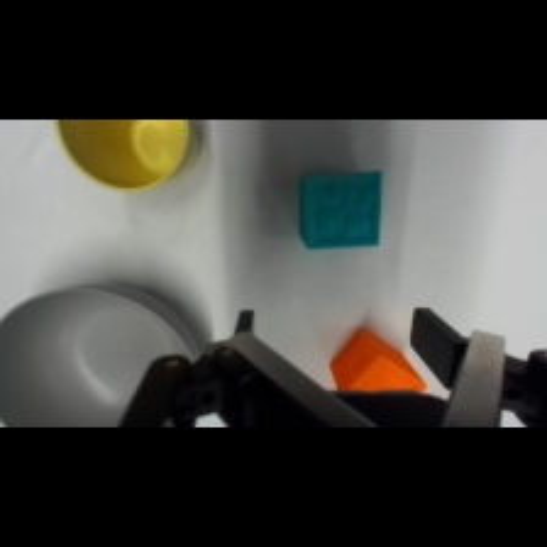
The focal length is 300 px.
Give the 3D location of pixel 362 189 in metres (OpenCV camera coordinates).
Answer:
(0.064, -0.064, 0.214)

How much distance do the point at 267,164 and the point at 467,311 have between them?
24.2 centimetres

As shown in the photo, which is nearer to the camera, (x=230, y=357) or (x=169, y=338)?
(x=230, y=357)

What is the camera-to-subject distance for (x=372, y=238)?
0.738 feet

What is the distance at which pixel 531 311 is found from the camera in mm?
297

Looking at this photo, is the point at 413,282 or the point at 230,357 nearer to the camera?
the point at 230,357

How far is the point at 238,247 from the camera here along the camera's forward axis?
0.899ft

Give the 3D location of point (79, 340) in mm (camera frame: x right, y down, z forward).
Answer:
(-191, 62, 290)

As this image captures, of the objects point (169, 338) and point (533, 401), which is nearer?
point (533, 401)

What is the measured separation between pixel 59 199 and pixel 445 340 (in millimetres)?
309

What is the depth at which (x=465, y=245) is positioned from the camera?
278 millimetres

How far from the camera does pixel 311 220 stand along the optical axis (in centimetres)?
22.0

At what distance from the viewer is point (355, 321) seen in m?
0.295

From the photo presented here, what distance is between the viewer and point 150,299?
248 millimetres

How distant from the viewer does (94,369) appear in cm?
30.0

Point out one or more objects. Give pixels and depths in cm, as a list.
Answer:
- cube (340, 211): 21.9 cm
- bowl (86, 355): 29.5 cm

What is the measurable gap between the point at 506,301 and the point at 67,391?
0.444 meters

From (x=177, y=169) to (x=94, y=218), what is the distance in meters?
0.124
